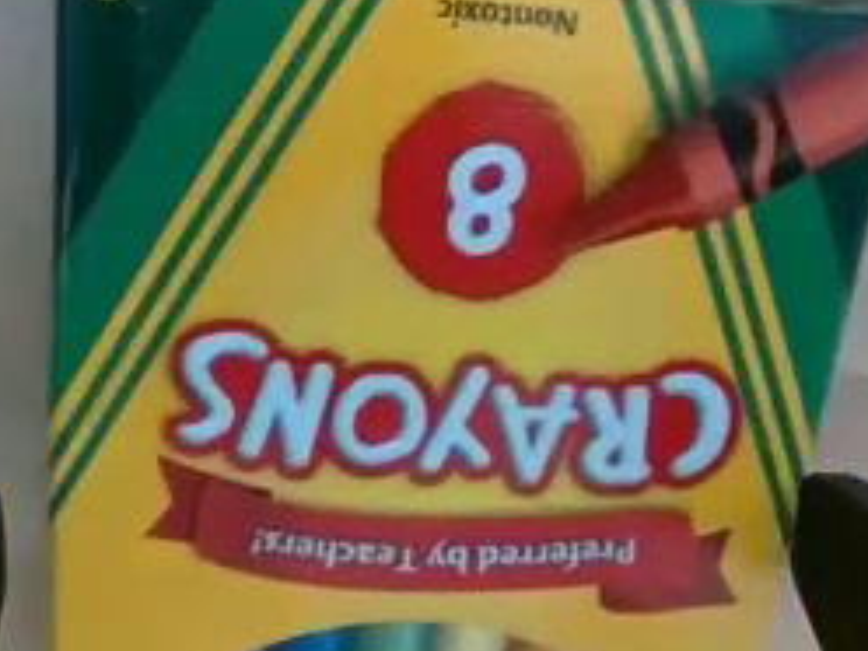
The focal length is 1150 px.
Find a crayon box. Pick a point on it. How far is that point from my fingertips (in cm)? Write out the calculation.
Where the fingertips would meet: at (431, 545), depth ≈ 10.9 cm
Crayon box: at (460, 201), depth ≈ 9.5 cm
Forward = object depth - fingertip depth = 9.5 - 10.9 = -1.4 cm
Right of the fingertips ≈ 0.1 cm
Down from the fingertips ≈ -3.1 cm
Total distance = √(forward² + right² + down²) = √((-1.4)² + 0.1² + (-3.1)²) = 3.4 cm
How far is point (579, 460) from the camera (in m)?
0.103
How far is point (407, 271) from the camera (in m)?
0.097
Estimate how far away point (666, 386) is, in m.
0.101
